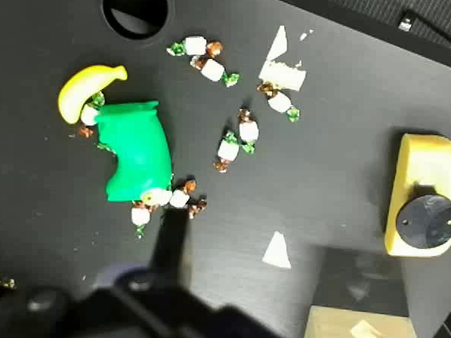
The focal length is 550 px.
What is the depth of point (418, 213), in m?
0.62
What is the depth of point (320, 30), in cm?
61.8
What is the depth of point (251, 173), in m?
0.70
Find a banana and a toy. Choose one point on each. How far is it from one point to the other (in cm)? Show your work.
Banana: at (88, 90), depth ~ 63.7 cm
Toy: at (136, 154), depth ~ 63.5 cm
Gap in the image plane ~ 9.3 cm
Depth gap = 63.7 - 63.5 = 0.2 cm
Straight-line distance = sqrt(gap in the image plane**2 + depth gap**2) = sqrt(9.3**2 + 0.2**2) = 9.3 cm
